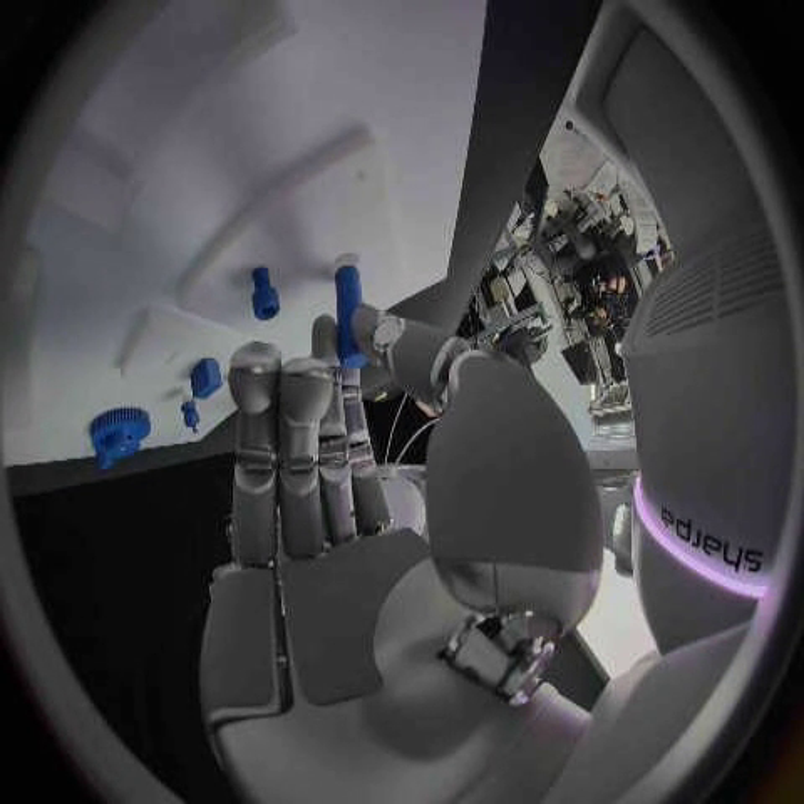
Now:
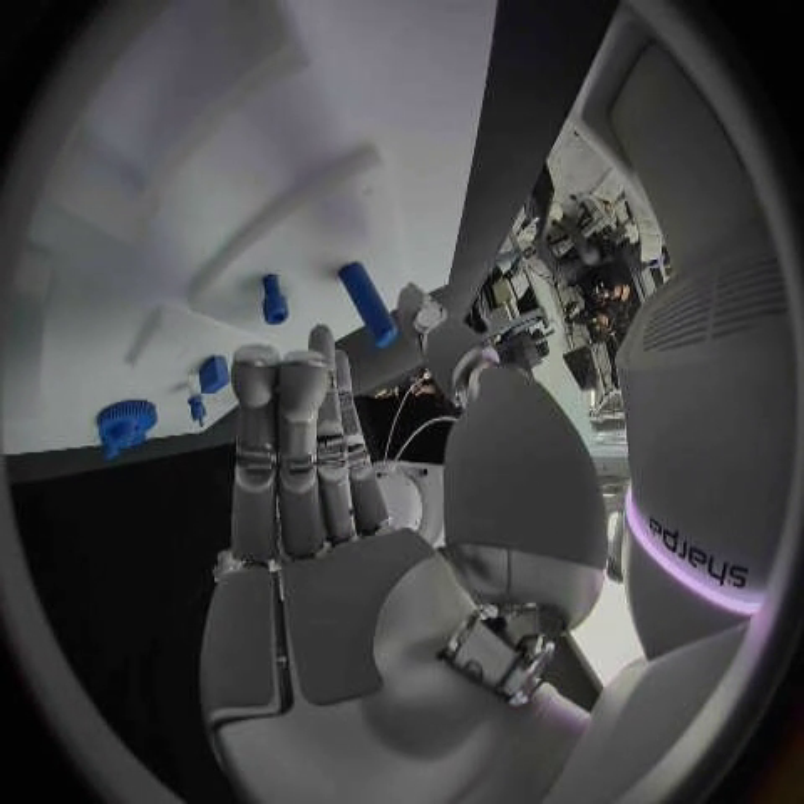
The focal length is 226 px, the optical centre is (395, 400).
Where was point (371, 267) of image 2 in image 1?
[363, 260]
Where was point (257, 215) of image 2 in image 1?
[245, 202]
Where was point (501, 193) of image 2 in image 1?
[499, 179]
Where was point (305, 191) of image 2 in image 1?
[295, 175]
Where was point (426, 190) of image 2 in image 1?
[422, 174]
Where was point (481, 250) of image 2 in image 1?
[481, 241]
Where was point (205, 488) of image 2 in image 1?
[205, 498]
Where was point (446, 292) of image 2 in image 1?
[445, 287]
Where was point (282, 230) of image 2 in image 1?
[271, 217]
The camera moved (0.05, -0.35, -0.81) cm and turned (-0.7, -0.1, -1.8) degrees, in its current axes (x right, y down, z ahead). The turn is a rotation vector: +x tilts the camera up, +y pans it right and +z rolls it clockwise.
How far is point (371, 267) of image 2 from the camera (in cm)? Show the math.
Match in image 1: (363, 260)
Lens distortion: too large to triangulate
Estimated depth ≈ 14.7 cm
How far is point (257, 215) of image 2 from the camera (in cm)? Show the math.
Match in image 1: (245, 202)
Lens distortion: too large to triangulate
Estimated depth ≈ 7.2 cm
